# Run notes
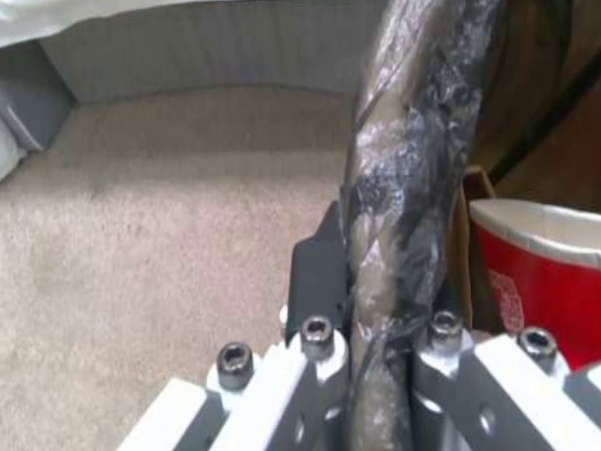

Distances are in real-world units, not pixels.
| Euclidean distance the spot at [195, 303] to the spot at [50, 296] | 23 cm |
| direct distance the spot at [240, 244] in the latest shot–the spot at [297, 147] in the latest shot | 16 cm |
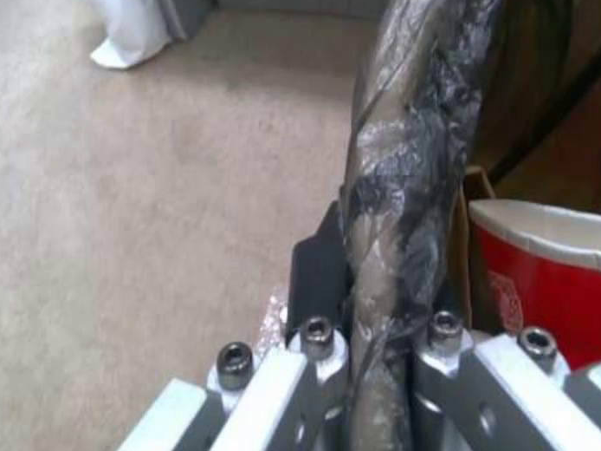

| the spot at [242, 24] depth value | 86 cm |
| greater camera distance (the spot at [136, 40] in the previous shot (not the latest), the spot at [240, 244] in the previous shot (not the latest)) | The spot at [136, 40] in the previous shot (not the latest) |
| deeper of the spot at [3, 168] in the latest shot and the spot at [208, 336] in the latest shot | The spot at [3, 168] in the latest shot |
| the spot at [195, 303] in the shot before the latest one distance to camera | 61 cm |
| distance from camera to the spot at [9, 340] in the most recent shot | 61 cm |
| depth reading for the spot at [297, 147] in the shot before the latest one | 71 cm |
